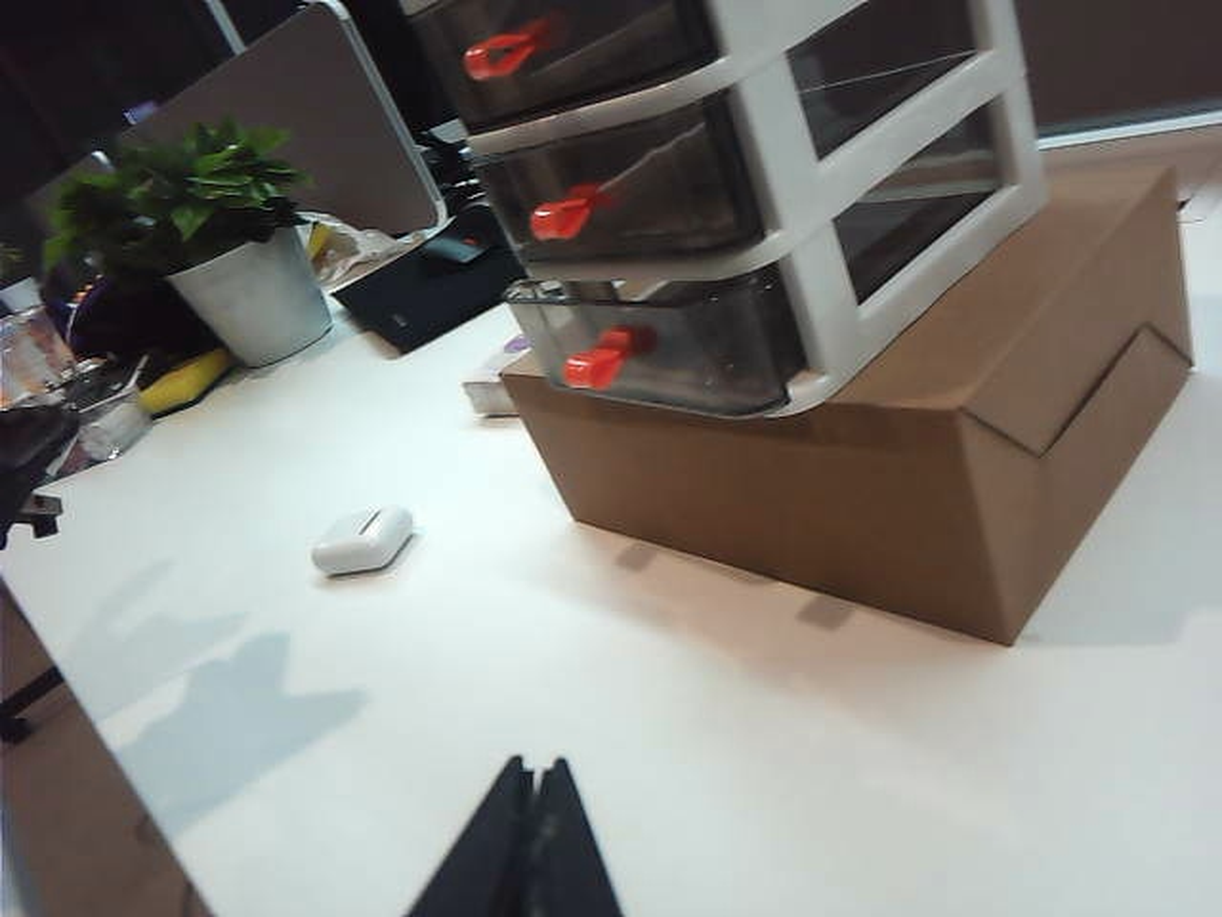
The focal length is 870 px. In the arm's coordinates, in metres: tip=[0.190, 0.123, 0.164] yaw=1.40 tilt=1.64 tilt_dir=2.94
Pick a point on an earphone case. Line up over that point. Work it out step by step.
Earphone case: pixel (365, 541)
Spot straight below the gripper: below the image
Error right in the image: about -0.197 m
Error up in the image: about 0.344 m
Image right, in the arm's axes = (cos(yaw), sin(yaw)) = (cos(1.40), sin(1.40)) = (0.170, 0.985)
Image up, in the arm's axes = (-sin(yaw), cos(yaw)) = (-0.985, 0.170)
Move = error right * image right + error up * image up = -0.197 * (0.170, 0.985) + 0.344 * (-0.985, 0.170) = (-0.372, -0.136) m
Target = tip + move = (0.190, 0.123) + (-0.372, -0.136) = (-0.182, -0.013) m
Distance to move = sqrt((-0.372)^2 + (-0.136)^2) = 0.396 m
Already lined up (within 0.02 m)? 0.396 >= 0.02, so no
